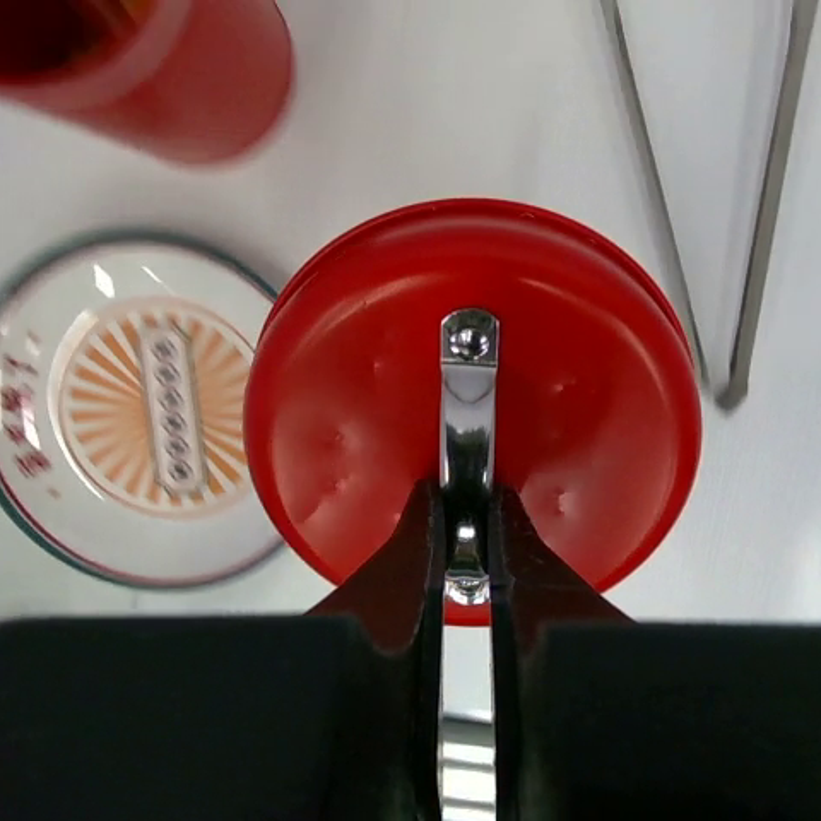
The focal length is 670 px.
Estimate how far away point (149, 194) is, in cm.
36.2
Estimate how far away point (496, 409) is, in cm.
14.0
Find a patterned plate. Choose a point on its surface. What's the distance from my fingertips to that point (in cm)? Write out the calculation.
Where the fingertips would meet: at (476, 503), depth ~ 14.9 cm
Patterned plate: at (108, 372), depth ~ 37.4 cm
Ahead = object depth - fingertip depth = 37.4 - 14.9 = 22.5 cm
Right of the fingertips ~ -21.1 cm
Down from the fingertips ~ -4.5 cm
Total distance = sqrt(ahead**2 + right**2 + down**2) = sqrt(22.5**2 + (-21.1)**2 + (-4.5)**2) = 31.2 cm
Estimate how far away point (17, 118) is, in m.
0.353
